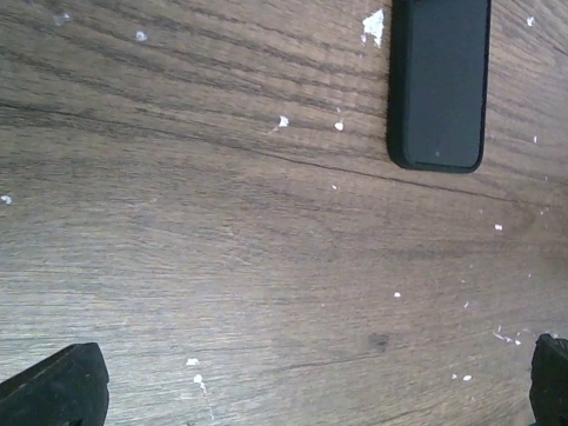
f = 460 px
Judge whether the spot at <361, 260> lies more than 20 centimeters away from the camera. yep
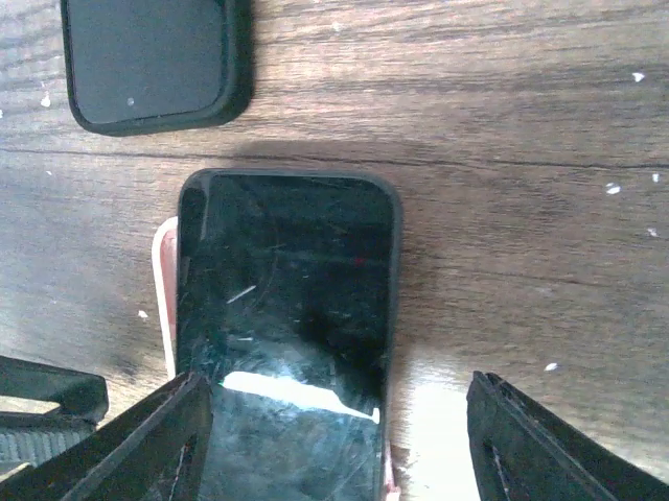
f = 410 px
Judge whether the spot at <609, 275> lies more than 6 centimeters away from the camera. yep
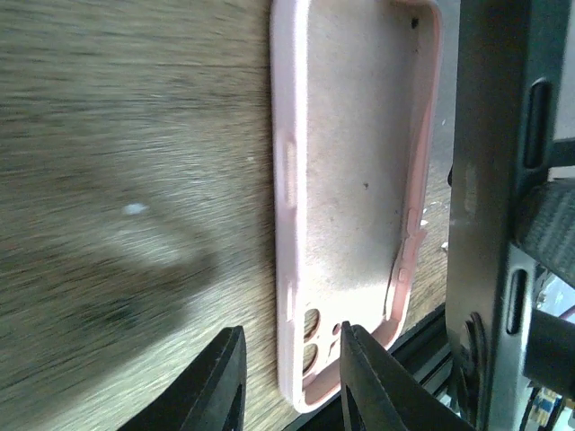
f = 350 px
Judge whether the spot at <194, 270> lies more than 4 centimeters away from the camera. yep
